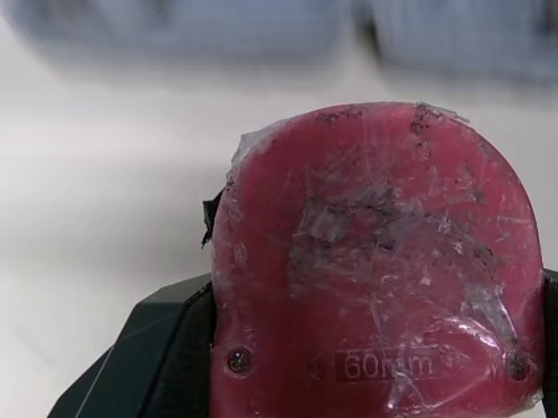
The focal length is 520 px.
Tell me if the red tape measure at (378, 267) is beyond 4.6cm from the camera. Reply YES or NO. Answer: YES
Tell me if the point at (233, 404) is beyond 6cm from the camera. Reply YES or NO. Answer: YES
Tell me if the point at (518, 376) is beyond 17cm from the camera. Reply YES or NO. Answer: NO
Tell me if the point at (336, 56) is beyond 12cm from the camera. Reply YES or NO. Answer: YES
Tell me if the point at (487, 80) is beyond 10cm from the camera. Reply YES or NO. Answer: YES
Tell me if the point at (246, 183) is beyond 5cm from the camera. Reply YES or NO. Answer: YES
